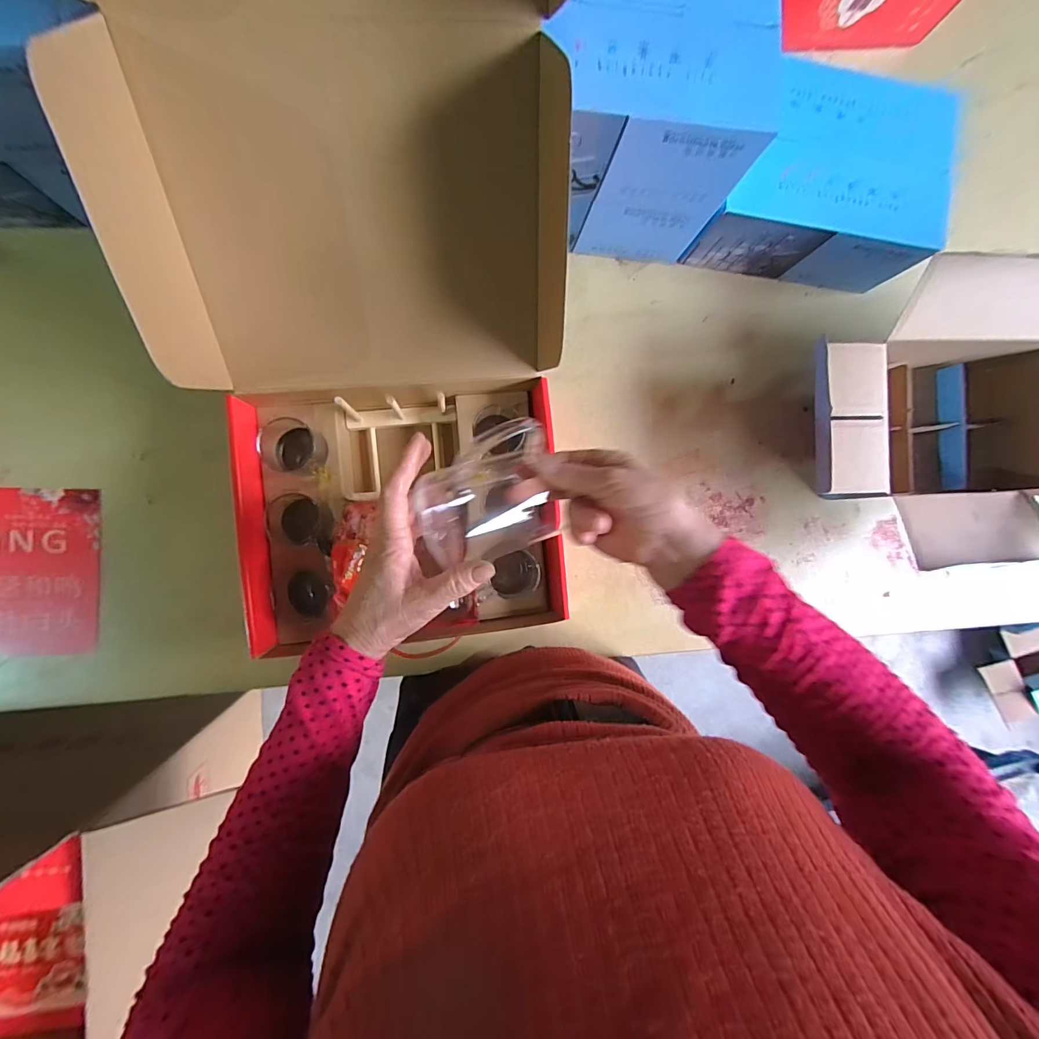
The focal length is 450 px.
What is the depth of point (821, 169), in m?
0.53
